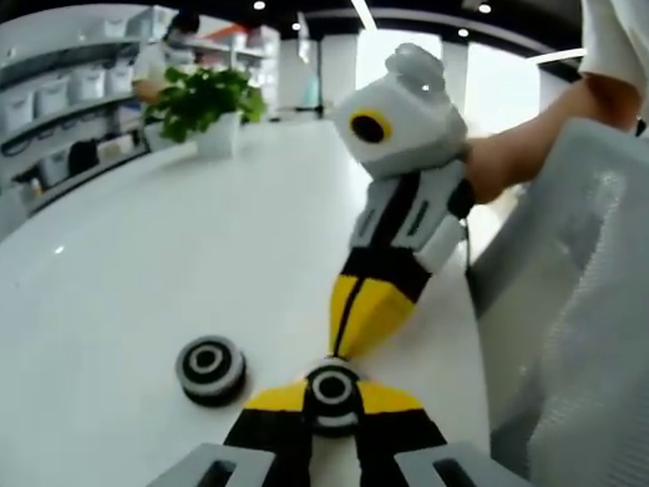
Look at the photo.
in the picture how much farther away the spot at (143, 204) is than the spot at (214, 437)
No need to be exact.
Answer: 30 centimeters
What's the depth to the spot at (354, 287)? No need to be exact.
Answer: 15 centimeters
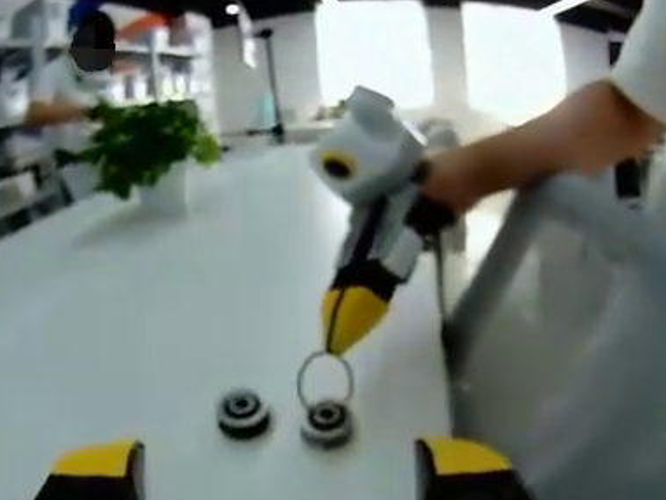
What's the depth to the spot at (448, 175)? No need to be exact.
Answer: 31 centimeters
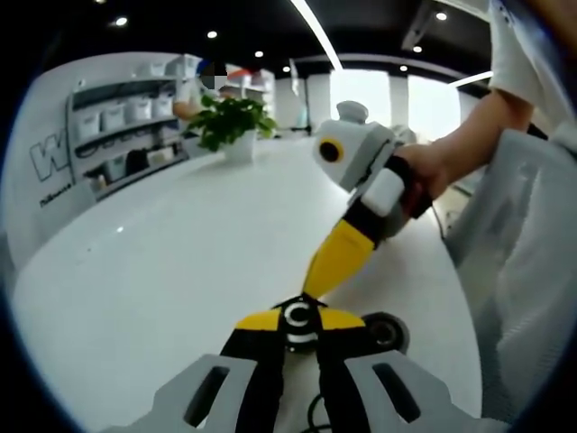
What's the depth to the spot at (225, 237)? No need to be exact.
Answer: 25 centimeters
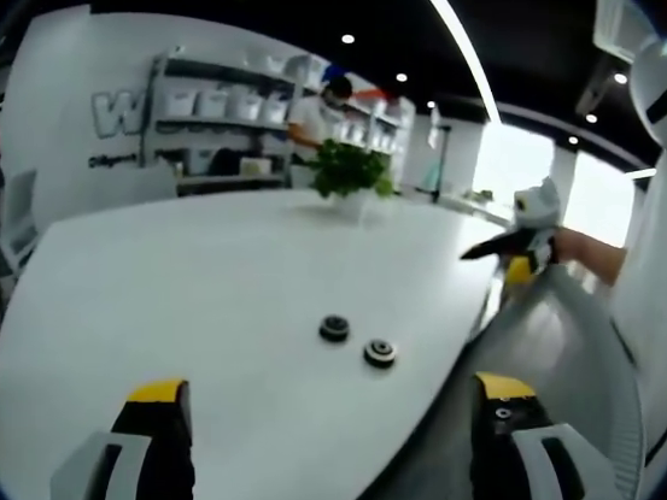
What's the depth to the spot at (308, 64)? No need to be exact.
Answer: 224 centimeters
